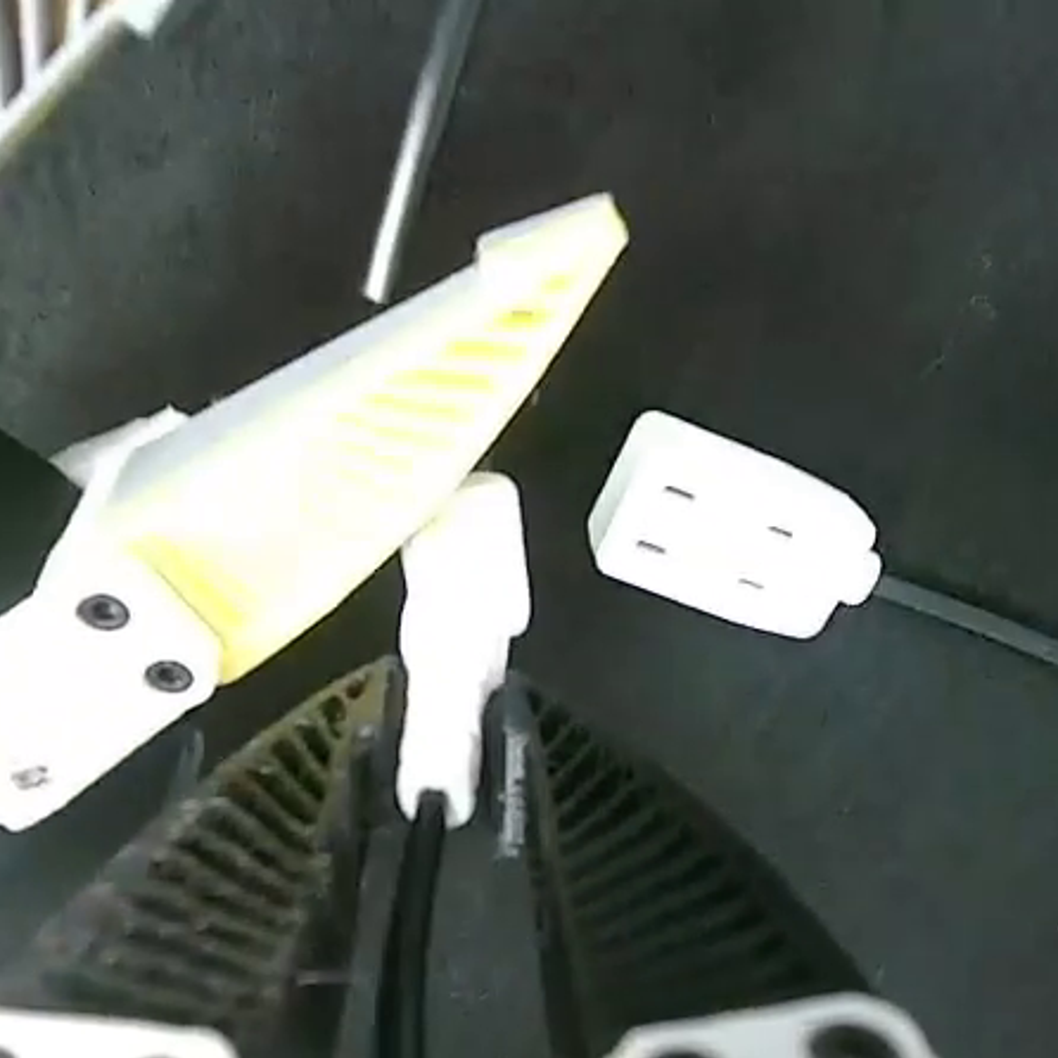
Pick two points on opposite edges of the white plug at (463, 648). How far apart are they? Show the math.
Actual size ≈ 1.4 cm
Opposite edges: (399, 647), (508, 650)
Size in pixels = √((508 − 399)² + (650 − 647)²) = 109 px
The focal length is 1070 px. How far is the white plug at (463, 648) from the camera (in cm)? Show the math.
Depth = focal length × actual size ÷ size in pixels = 1070 × 1.4 ÷ 109 = 13.7 cm
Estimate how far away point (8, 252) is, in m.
0.21
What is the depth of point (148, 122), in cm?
19.6
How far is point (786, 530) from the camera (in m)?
0.20
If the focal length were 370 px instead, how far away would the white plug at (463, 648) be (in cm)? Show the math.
Depth = focal length × actual size ÷ size in pixels = 370 × 1.4 ÷ 109 = 4.8 cm
